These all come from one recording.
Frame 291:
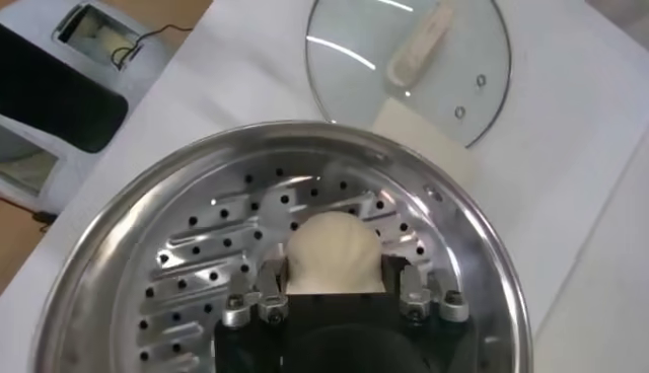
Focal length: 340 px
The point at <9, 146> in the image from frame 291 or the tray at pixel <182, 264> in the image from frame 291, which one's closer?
the tray at pixel <182, 264> in the image from frame 291

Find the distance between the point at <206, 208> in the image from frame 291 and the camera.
roughly 26.2 centimetres

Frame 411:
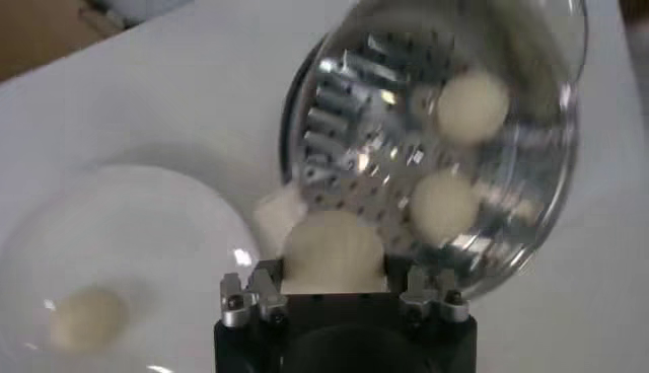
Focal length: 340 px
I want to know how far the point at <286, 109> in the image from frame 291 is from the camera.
roughly 41.7 centimetres

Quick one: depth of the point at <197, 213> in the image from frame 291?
roughly 26.1 centimetres

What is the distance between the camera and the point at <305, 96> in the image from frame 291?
roughly 42.1 centimetres

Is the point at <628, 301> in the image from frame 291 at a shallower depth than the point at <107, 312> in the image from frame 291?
no

